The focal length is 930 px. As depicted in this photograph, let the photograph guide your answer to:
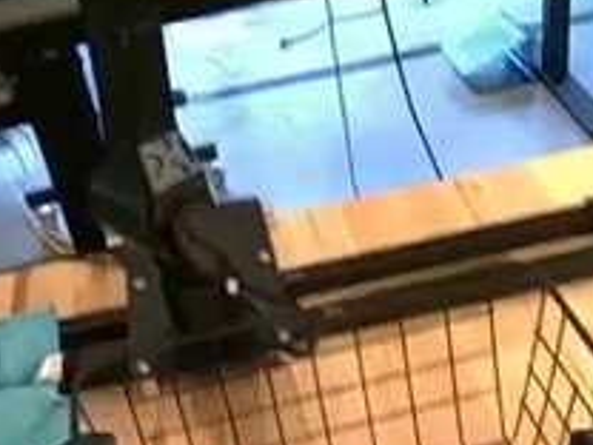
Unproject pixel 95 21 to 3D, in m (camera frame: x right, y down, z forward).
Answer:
(-0.125, -0.123, 0.580)

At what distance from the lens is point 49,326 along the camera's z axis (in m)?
0.676

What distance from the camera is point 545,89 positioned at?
279.3 centimetres

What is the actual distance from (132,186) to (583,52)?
2578 mm

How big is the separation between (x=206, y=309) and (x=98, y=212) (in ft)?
0.345

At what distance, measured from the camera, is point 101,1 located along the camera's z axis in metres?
0.572

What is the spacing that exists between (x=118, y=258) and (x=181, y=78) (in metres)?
2.421

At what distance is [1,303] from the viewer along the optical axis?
80.6cm

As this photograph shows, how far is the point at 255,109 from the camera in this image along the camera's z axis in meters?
2.932

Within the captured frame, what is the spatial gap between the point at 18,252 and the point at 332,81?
3.824 feet

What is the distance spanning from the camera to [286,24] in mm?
3461

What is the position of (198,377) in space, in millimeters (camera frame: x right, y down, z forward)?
(-74, 117, 681)

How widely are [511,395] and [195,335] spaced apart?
0.228m

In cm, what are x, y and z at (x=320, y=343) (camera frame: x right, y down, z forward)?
(1.8, 9.3, 69.9)

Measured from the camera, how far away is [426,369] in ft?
2.177

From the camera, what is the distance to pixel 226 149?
274.8 centimetres

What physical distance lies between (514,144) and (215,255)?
2.020 m

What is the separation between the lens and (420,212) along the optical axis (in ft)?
2.719
